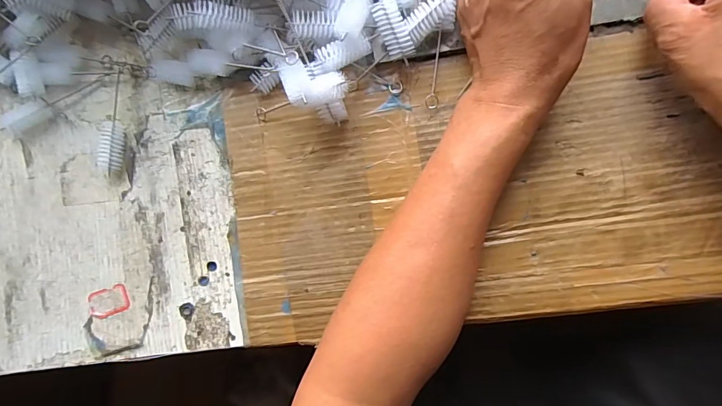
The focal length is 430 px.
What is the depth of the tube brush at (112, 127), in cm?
37.2
